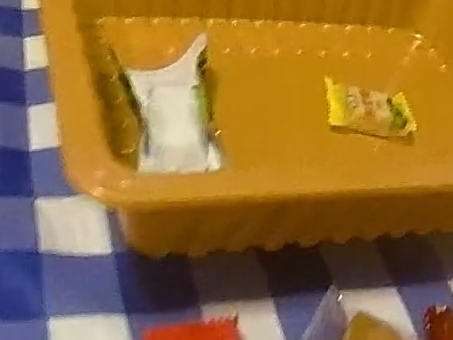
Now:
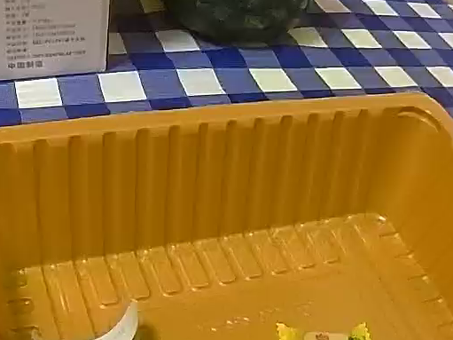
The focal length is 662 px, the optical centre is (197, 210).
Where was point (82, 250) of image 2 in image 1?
[156, 7]
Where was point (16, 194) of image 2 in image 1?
out of view
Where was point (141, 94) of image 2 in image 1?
out of view
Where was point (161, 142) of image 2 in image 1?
out of view
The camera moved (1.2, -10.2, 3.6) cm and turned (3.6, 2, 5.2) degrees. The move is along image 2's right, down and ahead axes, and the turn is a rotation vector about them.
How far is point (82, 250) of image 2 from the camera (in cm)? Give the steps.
In image 1: (156, 7)
Lens distortion: too large to triangulate
Depth ≈ 31.4 cm
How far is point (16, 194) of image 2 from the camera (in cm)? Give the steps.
In image 1: out of view, so can't triangulate
Depth ≈ 28.6 cm
